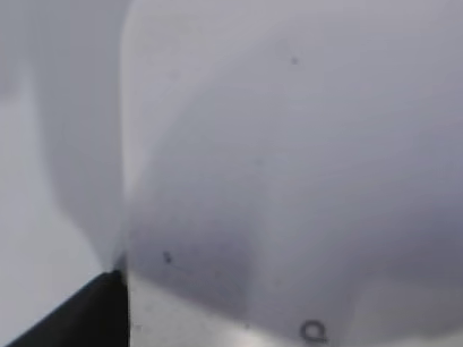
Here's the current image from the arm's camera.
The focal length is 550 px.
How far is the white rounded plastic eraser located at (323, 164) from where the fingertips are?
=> The distance separating the white rounded plastic eraser located at (323, 164) from the fingertips is 4.5 cm.
